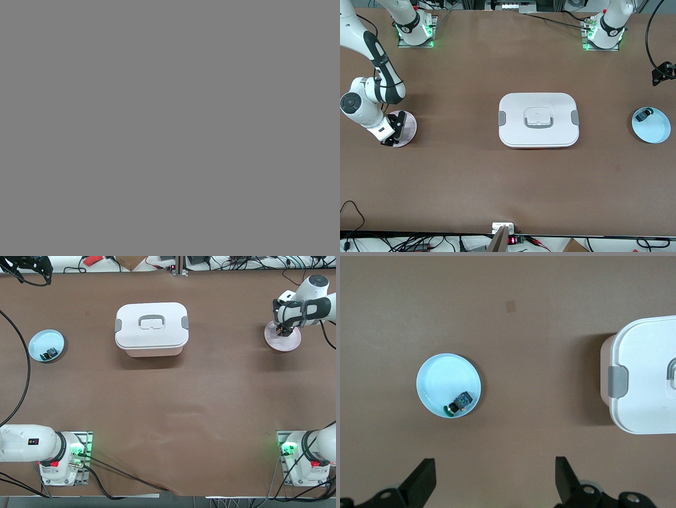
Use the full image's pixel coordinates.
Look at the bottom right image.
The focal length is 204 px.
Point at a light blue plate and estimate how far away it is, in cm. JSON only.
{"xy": [440, 380], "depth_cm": 58.2}
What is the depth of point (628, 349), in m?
0.395
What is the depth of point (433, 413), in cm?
60.6
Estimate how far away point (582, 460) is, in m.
0.602
